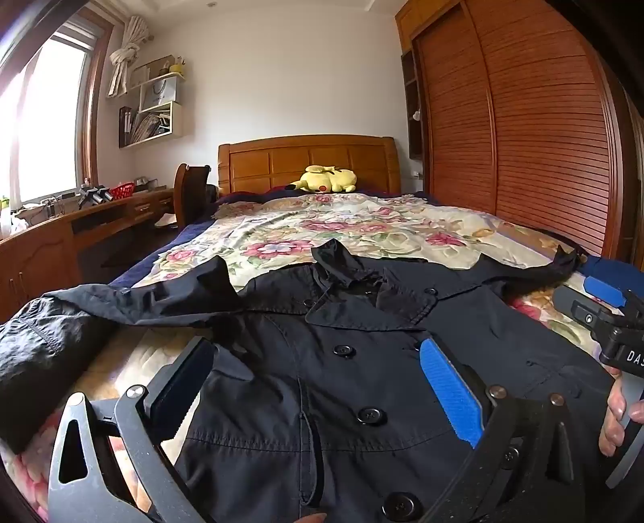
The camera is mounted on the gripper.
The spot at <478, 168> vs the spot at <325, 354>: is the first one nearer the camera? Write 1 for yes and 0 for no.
0
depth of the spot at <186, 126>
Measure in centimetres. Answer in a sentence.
In camera coordinates, the spot at <186, 126> has a depth of 158.1 centimetres.
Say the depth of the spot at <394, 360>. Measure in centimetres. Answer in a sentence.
From where the picture was taken, the spot at <394, 360> is about 25.3 centimetres away.
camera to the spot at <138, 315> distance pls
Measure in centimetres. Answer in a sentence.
The spot at <138, 315> is at a depth of 28.7 centimetres.
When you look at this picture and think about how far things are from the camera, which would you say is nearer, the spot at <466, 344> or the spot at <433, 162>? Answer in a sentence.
In the comparison between the spot at <466, 344> and the spot at <433, 162>, the closer to the camera is the spot at <466, 344>.
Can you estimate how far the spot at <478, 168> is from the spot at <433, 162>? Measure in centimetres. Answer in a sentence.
The direct distance between the spot at <433, 162> and the spot at <478, 168> works out to 48.1 centimetres.
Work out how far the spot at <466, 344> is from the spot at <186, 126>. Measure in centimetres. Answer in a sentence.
The vector from the spot at <466, 344> to the spot at <186, 126> has a length of 221.7 centimetres.
